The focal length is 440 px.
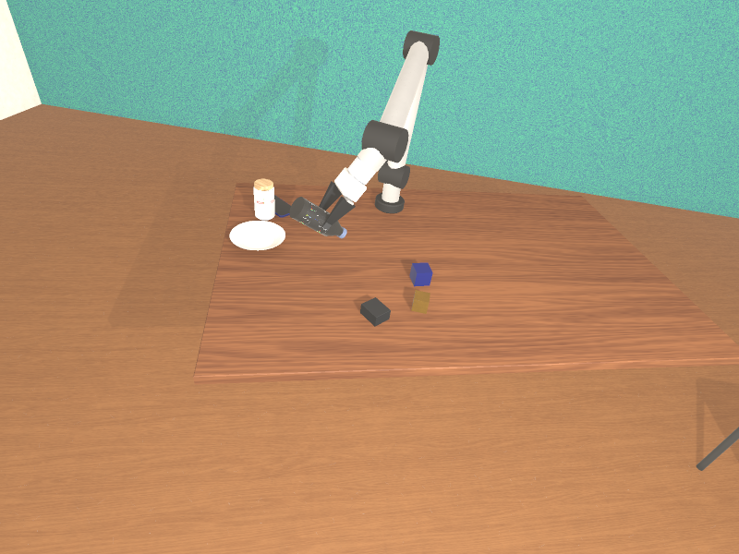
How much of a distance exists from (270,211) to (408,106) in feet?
1.913

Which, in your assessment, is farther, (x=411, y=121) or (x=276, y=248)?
(x=411, y=121)

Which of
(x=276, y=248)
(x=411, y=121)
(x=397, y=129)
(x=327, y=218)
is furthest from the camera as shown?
(x=411, y=121)

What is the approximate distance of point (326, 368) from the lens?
1.017 m

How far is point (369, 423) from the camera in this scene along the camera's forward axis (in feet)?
6.251

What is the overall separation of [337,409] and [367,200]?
0.928 m

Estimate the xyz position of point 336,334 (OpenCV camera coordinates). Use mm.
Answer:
(-83, 146, 1106)

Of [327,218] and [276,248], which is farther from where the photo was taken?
[276,248]

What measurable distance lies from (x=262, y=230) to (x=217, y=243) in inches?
60.10

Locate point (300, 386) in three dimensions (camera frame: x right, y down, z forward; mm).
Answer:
(-317, 504, 2018)

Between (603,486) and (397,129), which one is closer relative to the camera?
(397,129)

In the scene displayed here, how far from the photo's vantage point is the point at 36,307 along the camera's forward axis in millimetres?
2215

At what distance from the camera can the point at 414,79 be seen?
1.219m

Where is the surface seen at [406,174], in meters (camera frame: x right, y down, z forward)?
(0.133, -0.364, 1.564)

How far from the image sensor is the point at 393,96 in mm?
1161

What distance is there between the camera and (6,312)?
217.0 centimetres

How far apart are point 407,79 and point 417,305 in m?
0.620

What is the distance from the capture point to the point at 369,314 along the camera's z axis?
1144 mm

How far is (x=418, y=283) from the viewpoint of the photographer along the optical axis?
129.1 centimetres

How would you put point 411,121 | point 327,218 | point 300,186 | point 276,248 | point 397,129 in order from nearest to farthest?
point 397,129, point 327,218, point 276,248, point 411,121, point 300,186

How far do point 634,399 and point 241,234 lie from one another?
203.2cm

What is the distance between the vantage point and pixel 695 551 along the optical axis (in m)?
1.631

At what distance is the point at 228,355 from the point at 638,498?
5.760 ft
